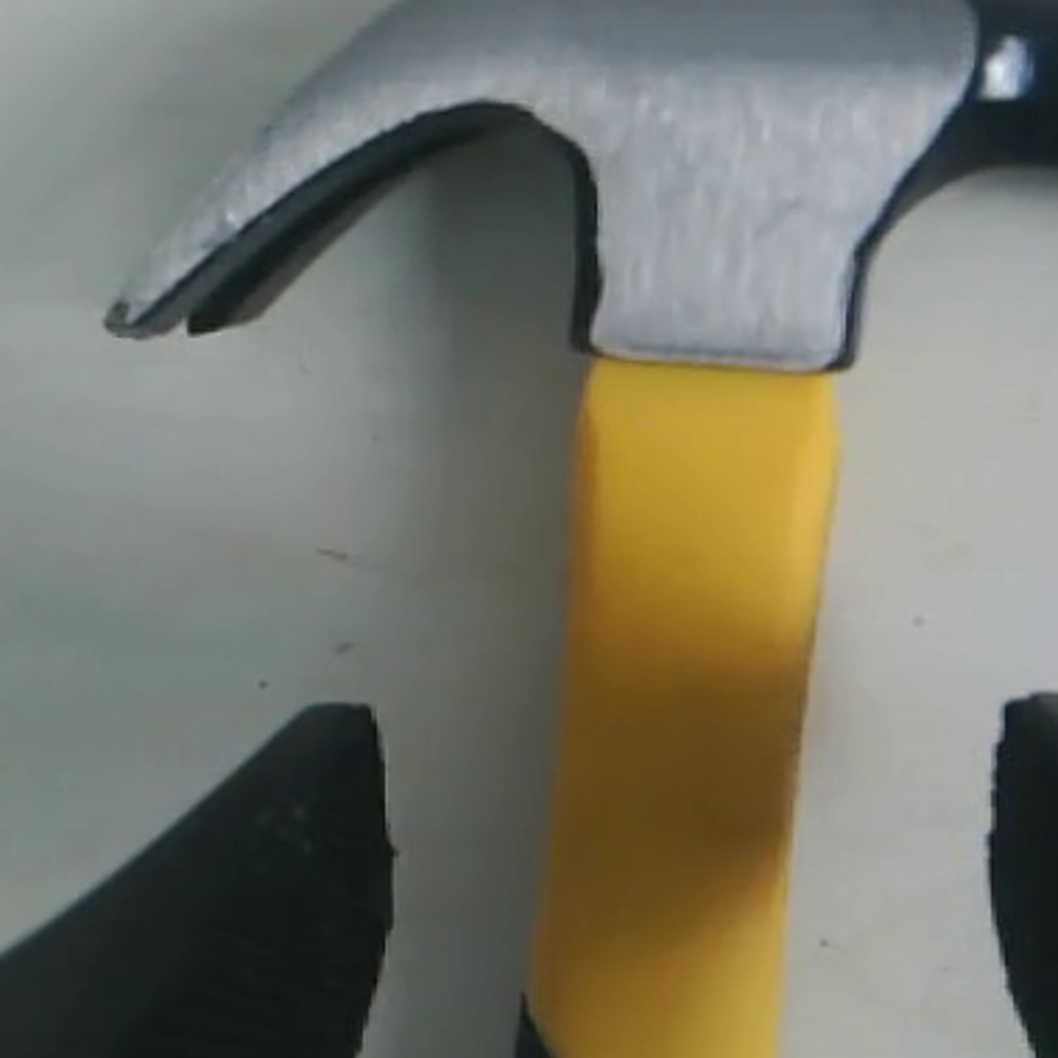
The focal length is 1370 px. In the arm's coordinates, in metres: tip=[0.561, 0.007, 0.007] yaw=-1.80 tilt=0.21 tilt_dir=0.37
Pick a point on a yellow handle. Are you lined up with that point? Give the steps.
Yellow handle: at (682, 727)
Going straight down, the gripper lands at: (698, 787)
Offset right in the image: about -0.002 m
Offset up in the image: about 0.006 m
Image right, in the arm's axes = (cos(yaw), sin(yaw)) = (cos(-1.80), sin(-1.80)) = (-0.227, -0.974)
Image up, in the arm's axes = (-sin(yaw), cos(yaw)) = (0.974, -0.227)
Move = offset right * image right + offset up * image up = -0.002 * (-0.227, -0.974) + 0.006 * (0.974, -0.227) = (0.006, 0.001) m
Target = tip + move = (0.561, 0.007) + (0.006, 0.001) = (0.567, 0.008) m
Distance to move = sqrt(0.006^2 + 0.001^2) = 0.006 m
Lined up (within 0.02 m)? 0.006 < 0.02, so yes
